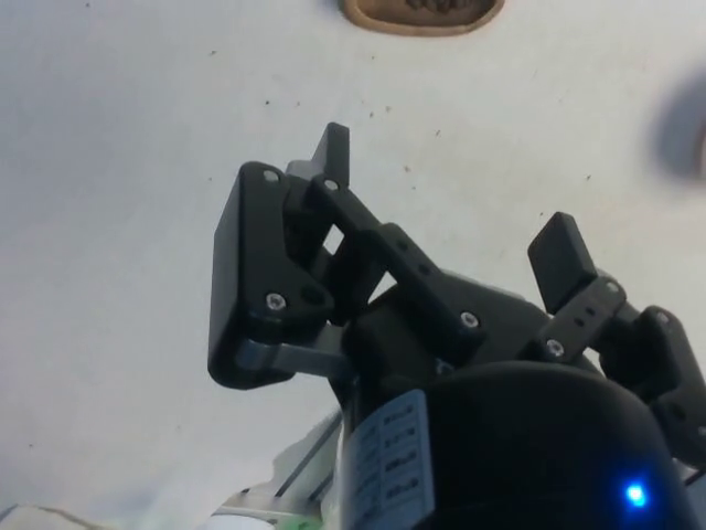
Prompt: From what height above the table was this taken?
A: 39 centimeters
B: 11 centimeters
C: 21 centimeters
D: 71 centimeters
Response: A

